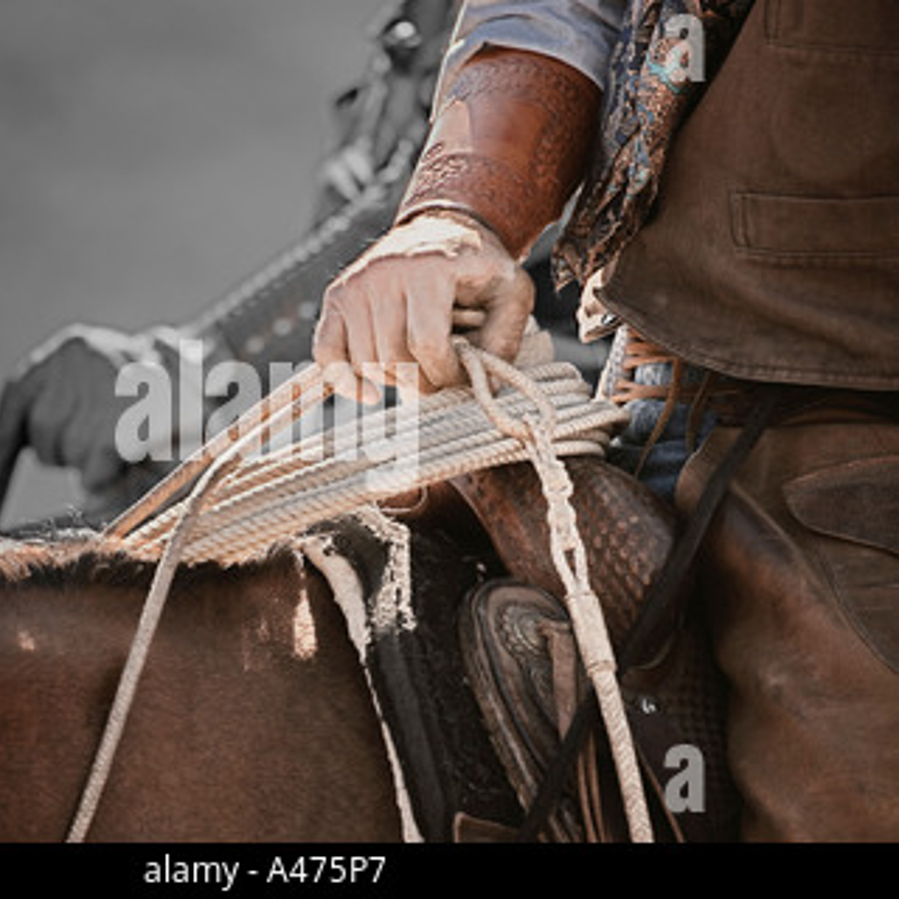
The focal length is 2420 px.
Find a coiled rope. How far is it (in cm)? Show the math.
Pixel: (372, 473)
Edge pixels: (108, 535), (602, 450)
Size in pixels = sqrt((602 - 108)**2 + (535 - 450)**2) = 501 px
True size ~ 27.8 cm
Depth = focal length * true size / size in pixels = 2420 * 27.8 / 501 = 134.3 cm
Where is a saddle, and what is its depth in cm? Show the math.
Pixel: (526, 664)
Edge pixels: (391, 501), (695, 841)
Size in pixels = sqrt((695 - 391)**2 + (841 - 501)**2) = 456 px
True size ~ 24.4 cm
Depth = focal length * true size / size in pixels = 2420 * 24.4 / 456 = 129.5 cm
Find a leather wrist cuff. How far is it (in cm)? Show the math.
Pixel: (507, 144)
Edge pixels: (405, 220), (566, 66)
Size in pixels = sqrt((566 - 405)**2 + (220 - 66)**2) = 223 px
True size ~ 13.4 cm
Depth = focal length * true size / size in pixels = 2420 * 13.4 / 223 = 145.4 cm
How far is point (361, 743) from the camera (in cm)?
128.5
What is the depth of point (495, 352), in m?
1.377
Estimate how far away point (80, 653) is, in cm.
126.2
